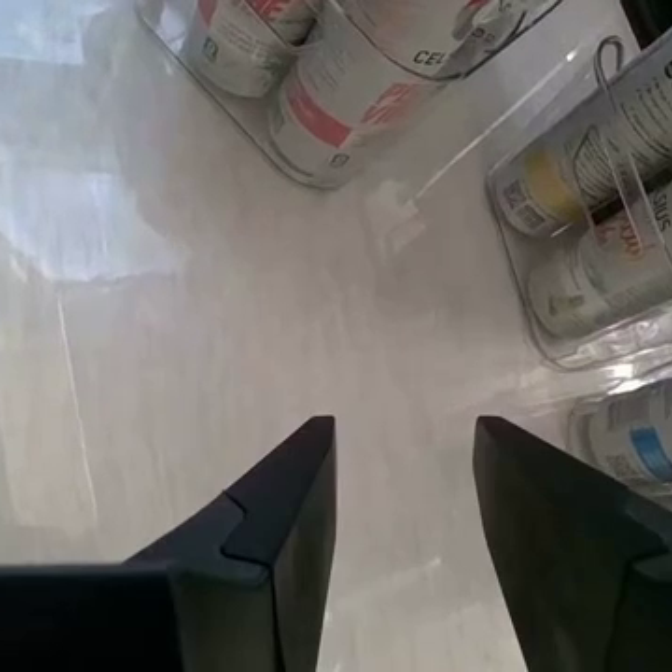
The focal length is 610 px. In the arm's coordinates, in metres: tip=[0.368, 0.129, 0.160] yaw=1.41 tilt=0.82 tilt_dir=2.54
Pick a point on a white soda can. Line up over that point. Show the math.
White soda can: at (348, 99)
Where the gripper would land: (205, 512)
Error right in the picture ≈ 0.031 m
Error up in the picture ≈ 0.170 m
Picture right, in the arm's axes = (cos(yaw), sin(yaw)) = (cos(1.41), sin(1.41)) = (0.160, 0.987)
Picture up, in the arm's axes = (-sin(yaw), cos(yaw)) = (-0.987, 0.160)
Move = error right × picture right + error up × picture up = 0.031 × (0.160, 0.987) + 0.170 × (-0.987, 0.160) = (-0.163, 0.058) m
Target = tip + move = (0.368, 0.129) + (-0.163, 0.058) = (0.205, 0.187) m
Length of the move = √((-0.163)² + 0.058²) = 0.173 m
Lined up already (within 0.02 m)? 0.173 ≥ 0.02, so no
